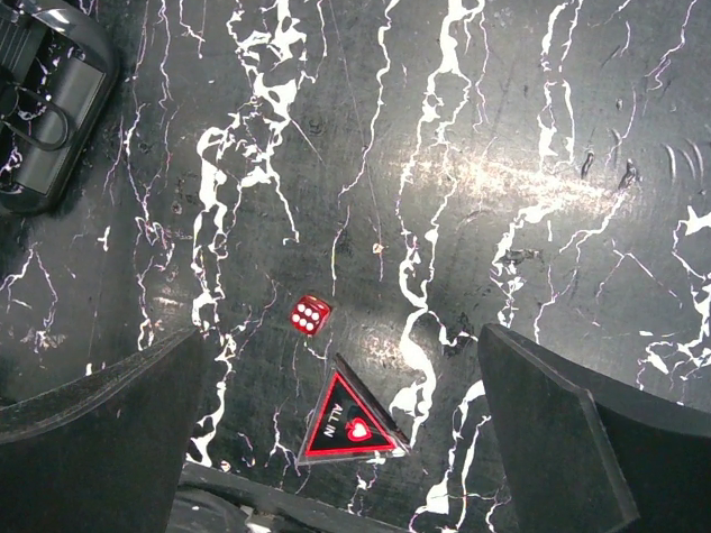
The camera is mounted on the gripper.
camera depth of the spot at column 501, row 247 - 10.7 inches
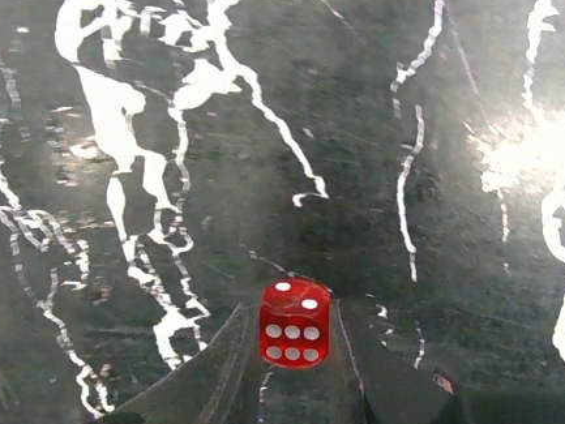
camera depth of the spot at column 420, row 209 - 6.6 inches
